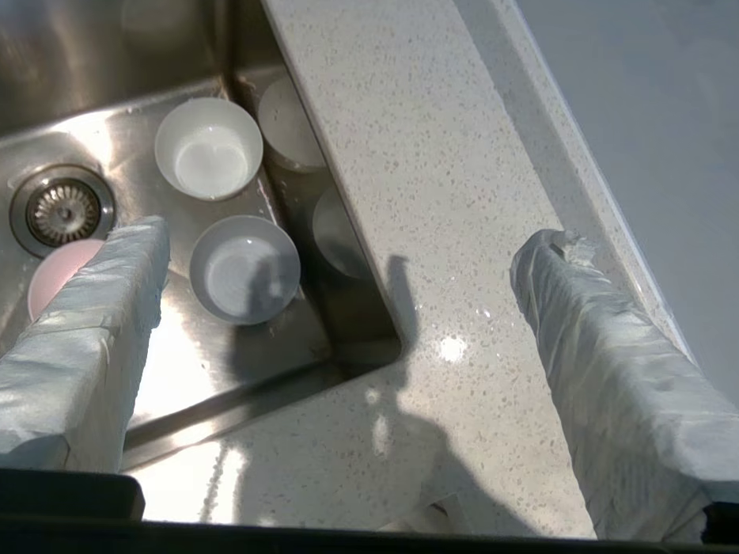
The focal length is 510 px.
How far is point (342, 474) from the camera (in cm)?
35.6
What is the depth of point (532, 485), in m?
0.354
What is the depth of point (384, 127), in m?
0.433
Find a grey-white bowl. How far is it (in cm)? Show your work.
Position in the image: (244, 269)
Endpoints: (196, 245), (295, 294)
Apparent span = √((295 − 196)² + (294 − 245)²) = 110 px
True span ≈ 13.4 cm
Depth = focal length × true span / apparent span = 510 × 13.4 / 110 = 62.1 cm
